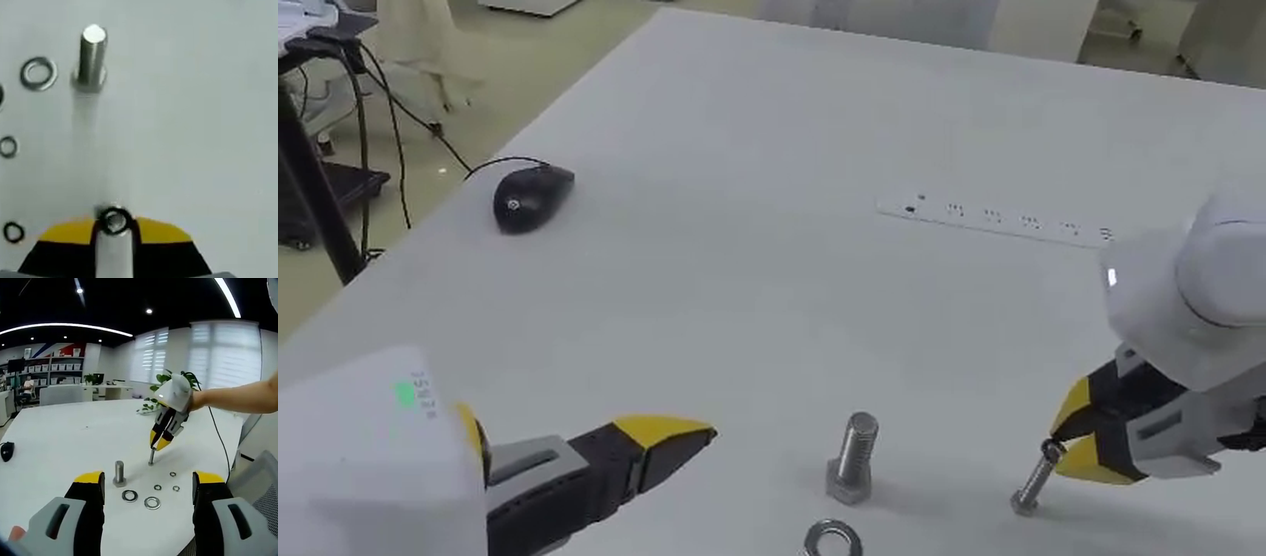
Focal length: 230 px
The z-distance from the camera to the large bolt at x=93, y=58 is 15.9 cm.
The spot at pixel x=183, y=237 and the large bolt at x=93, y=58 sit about 13.2 cm from each other.
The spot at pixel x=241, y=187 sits 21.9 cm from the camera.
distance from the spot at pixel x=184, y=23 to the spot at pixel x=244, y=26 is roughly 11.0 cm
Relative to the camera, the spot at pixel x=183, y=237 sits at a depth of 8.8 cm.
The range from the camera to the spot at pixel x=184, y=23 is 25.5 cm.
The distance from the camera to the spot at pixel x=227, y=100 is 24.0 cm.
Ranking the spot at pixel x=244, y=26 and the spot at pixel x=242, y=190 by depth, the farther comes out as the spot at pixel x=244, y=26.
